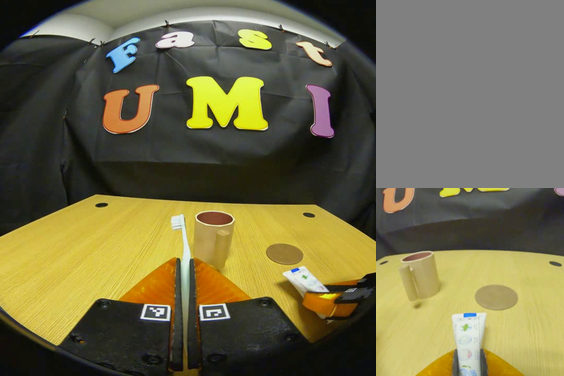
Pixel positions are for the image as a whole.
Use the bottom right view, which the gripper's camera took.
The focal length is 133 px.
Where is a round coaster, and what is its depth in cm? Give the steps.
Pixel: (496, 296)
Edges: (474, 297), (518, 297)
Apparent size = 518 - 474 = 44 px
Physical size ≈ 9.4 cm
Distance = focal length * physical size / apparent size = 133 * 9.4 / 44 = 28.4 cm
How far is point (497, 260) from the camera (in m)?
0.49
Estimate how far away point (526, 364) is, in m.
0.15
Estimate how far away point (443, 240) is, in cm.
64.2
